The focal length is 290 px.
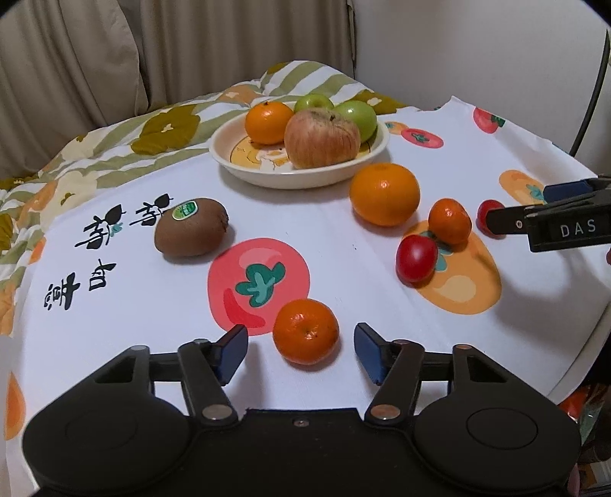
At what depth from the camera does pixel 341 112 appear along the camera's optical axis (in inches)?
11.12

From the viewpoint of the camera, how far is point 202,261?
22.3cm

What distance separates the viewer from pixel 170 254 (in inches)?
8.46

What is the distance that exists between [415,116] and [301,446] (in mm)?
485

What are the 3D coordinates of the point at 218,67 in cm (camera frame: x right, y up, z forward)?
(-38.5, 92.8, 106.1)

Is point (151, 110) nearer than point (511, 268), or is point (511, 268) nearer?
point (511, 268)

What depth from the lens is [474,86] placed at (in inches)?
27.39

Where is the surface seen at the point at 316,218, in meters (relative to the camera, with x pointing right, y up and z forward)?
(0.014, 0.042, 0.247)

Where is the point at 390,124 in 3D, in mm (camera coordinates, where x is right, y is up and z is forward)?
(135, 213, 375)

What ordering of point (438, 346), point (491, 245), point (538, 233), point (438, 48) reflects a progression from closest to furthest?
point (538, 233) < point (438, 346) < point (491, 245) < point (438, 48)

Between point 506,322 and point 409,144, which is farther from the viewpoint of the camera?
point 409,144

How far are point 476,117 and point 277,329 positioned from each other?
0.483 m

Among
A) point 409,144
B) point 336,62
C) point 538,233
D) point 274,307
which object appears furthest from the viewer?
point 336,62

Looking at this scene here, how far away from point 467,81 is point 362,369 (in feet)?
3.417

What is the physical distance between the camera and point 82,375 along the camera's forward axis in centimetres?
15.9

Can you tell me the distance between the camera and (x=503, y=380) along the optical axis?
0.068m

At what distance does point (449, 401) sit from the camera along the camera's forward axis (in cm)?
6.1

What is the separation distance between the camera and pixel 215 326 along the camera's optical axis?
185mm

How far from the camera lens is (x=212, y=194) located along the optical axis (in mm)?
282

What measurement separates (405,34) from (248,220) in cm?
117.5

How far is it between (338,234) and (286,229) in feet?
0.145

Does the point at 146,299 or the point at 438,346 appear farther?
the point at 146,299
